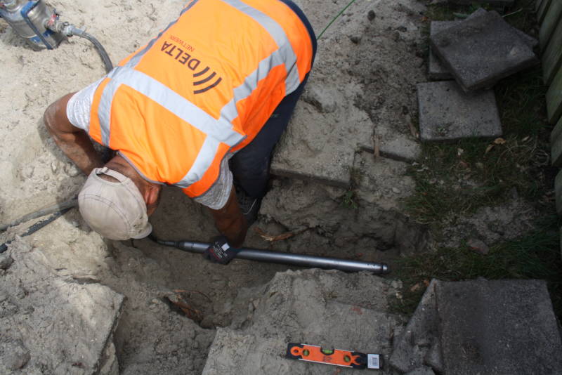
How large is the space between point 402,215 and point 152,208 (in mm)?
1729

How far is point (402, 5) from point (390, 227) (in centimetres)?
199

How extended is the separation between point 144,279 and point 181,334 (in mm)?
565

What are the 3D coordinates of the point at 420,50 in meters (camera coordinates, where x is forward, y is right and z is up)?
(3.27, 1.15, 1.13)

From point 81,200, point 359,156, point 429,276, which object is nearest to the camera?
point 81,200

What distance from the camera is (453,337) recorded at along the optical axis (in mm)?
2027

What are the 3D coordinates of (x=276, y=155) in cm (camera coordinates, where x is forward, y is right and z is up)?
(296, -3, 24)

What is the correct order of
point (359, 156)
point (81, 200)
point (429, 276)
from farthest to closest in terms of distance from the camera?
point (359, 156)
point (429, 276)
point (81, 200)

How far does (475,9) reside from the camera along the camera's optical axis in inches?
131

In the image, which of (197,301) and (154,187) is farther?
(197,301)

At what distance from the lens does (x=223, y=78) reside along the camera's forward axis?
7.04 ft

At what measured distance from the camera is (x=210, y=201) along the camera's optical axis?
2.33 m

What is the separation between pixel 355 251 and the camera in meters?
3.21

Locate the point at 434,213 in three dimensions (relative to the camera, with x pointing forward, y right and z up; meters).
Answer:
(2.72, 1.06, -0.18)

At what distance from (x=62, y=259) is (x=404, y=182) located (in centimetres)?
241

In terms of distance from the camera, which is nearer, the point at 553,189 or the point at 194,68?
the point at 194,68

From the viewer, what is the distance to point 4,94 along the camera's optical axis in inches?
122

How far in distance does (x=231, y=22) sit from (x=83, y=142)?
1.32 m

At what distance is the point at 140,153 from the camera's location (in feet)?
6.76

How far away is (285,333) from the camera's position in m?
2.28

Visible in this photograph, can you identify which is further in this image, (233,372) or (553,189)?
(553,189)

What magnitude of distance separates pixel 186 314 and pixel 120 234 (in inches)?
36.6

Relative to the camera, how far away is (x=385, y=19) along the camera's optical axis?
344 cm
